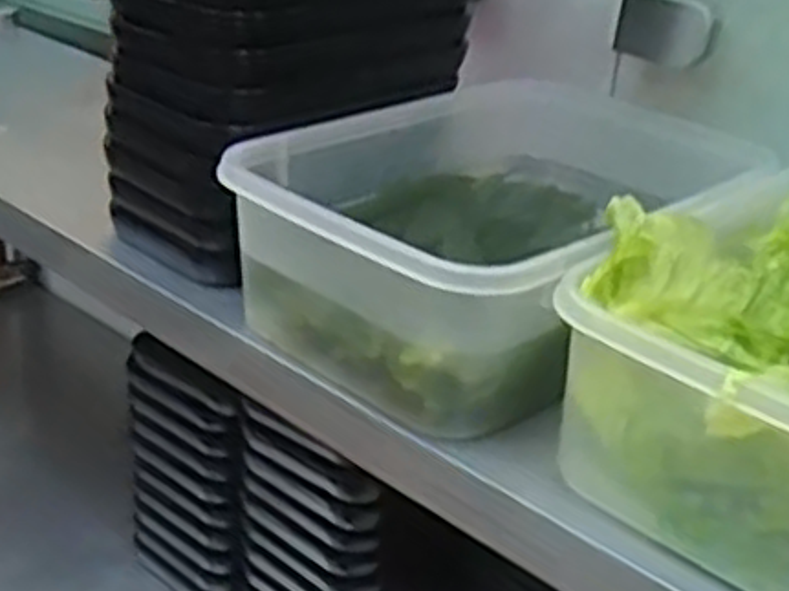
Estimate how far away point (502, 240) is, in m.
0.646
